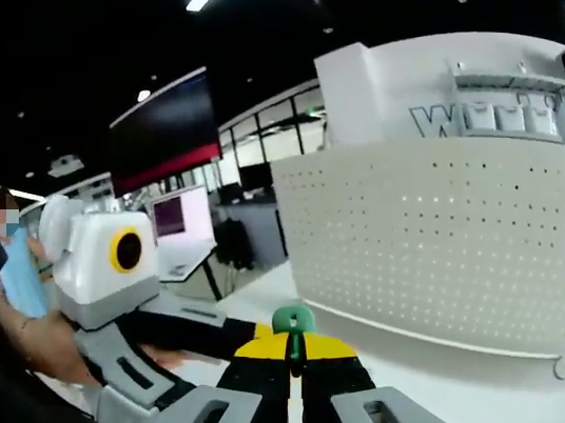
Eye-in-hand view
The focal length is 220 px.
**Question:** Estimate depth: pixel (290, 99). [inches]
**Answer:** 153 in

**Question:** Find the distance between the mounting plate located at (449, 243) and the camera. [inches]
**Answer:** 10 in

**Question:** The hook assembly located at (293, 327) vs pixel (329, 146): is the first one nearer the camera? Answer yes or no.
**Answer:** yes

**Question:** Of pixel (415, 210) and pixel (324, 250), which lies nearer to the camera?
**Answer:** pixel (415, 210)

**Question:** Camera distance of pixel (182, 204), in inches?
**Answer:** 34 in

**Question:** Is pixel (283, 185) more than 10 in from where the picture was taken? Answer yes or no.
**Answer:** yes

**Question:** From where this photo was taken, how far away is pixel (242, 218), in inches?
**Answer:** 107 in

